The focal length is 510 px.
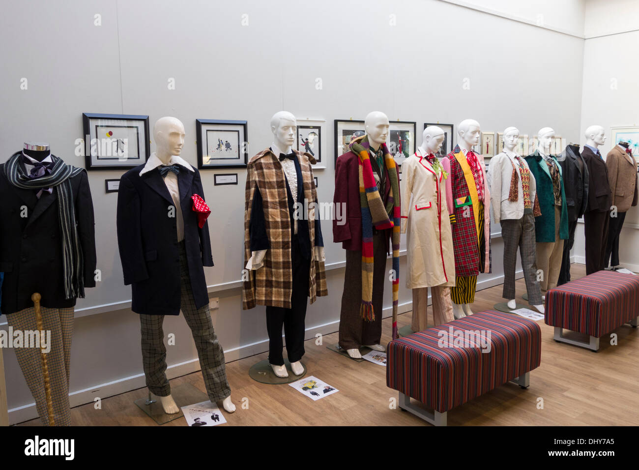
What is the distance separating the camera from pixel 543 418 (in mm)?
3271

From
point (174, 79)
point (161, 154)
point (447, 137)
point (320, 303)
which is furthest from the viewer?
point (447, 137)

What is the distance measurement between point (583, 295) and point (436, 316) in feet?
4.12

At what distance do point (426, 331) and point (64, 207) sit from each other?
2.37 meters

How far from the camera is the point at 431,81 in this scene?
221 inches

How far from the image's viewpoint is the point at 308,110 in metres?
4.55

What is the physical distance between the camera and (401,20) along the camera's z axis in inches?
206

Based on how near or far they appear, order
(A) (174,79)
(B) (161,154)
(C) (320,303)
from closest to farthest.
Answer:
(B) (161,154) → (A) (174,79) → (C) (320,303)

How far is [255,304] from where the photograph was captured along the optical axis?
3818 mm

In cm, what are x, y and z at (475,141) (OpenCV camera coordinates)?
(149, -89, 486)

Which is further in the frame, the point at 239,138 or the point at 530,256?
the point at 530,256

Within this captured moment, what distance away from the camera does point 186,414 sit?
3332mm

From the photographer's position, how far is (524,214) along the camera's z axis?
17.5ft

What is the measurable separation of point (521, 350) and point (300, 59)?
2.96 m

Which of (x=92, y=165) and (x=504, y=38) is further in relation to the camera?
(x=504, y=38)

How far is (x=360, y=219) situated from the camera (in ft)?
13.4

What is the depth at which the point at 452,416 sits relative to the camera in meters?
3.31

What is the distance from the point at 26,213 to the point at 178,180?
86 centimetres

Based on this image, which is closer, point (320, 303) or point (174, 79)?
point (174, 79)

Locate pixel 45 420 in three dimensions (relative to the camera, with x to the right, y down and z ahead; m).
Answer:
(-1.54, 1.04, 2.85)

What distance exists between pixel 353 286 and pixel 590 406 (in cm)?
190

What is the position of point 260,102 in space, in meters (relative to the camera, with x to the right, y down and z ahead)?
(-0.49, -1.10, 4.20)

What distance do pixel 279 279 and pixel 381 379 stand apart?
1.10 metres
